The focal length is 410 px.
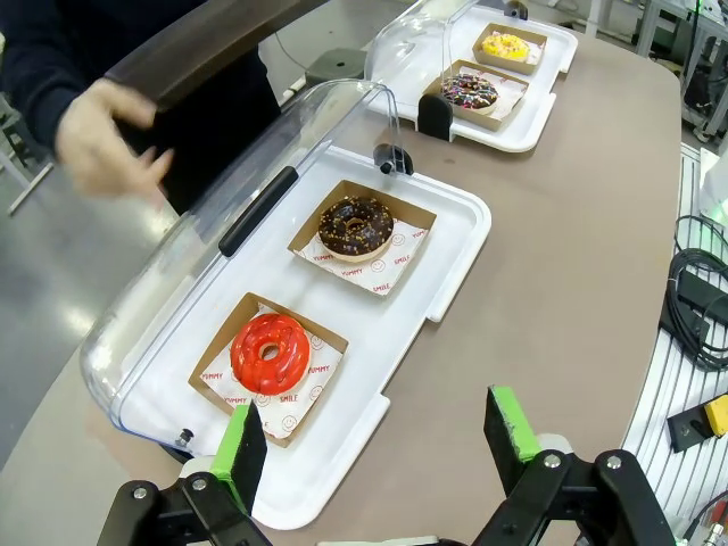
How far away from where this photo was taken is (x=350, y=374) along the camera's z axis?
1.435ft

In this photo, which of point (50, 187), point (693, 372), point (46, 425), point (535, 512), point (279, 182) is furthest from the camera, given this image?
point (50, 187)

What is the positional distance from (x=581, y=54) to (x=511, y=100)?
0.995 ft

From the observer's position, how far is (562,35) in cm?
70.7

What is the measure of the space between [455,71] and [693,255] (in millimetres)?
562

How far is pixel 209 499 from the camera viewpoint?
84mm

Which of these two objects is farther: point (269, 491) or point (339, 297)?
point (339, 297)

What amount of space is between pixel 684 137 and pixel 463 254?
2.110m

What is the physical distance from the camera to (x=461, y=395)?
1.375ft

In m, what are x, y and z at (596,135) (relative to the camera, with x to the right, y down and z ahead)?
(0.388, -0.237, 0.580)

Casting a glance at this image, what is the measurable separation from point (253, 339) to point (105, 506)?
1.390 meters

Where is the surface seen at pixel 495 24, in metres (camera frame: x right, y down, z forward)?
(0.278, -0.535, 0.721)

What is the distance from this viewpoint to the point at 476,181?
555 millimetres

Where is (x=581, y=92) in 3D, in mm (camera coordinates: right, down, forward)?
(406, -345, 636)

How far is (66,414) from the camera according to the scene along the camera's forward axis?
1.362 m

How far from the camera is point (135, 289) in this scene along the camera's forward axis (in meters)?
0.331

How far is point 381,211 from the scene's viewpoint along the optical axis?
1.674 feet

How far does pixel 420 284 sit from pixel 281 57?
2.506 meters

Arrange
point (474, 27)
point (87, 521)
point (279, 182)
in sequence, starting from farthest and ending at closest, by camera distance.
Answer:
point (87, 521) > point (474, 27) > point (279, 182)

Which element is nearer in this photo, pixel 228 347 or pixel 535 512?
pixel 535 512

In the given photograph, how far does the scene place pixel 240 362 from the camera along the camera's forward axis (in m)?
0.426

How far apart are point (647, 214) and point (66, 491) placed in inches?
79.34

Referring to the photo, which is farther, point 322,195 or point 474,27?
point 474,27
